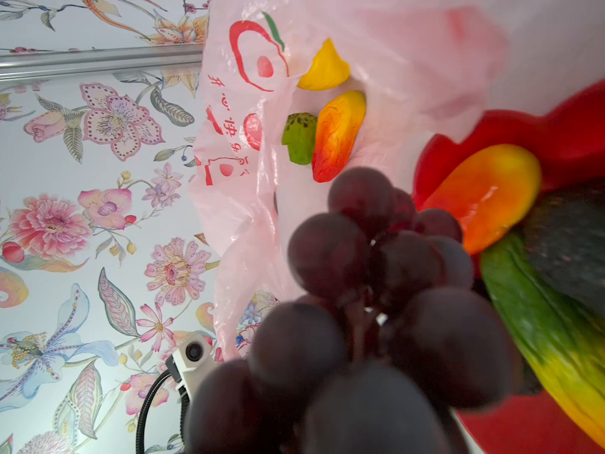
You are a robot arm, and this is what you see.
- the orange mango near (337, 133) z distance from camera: 29.3 centimeters
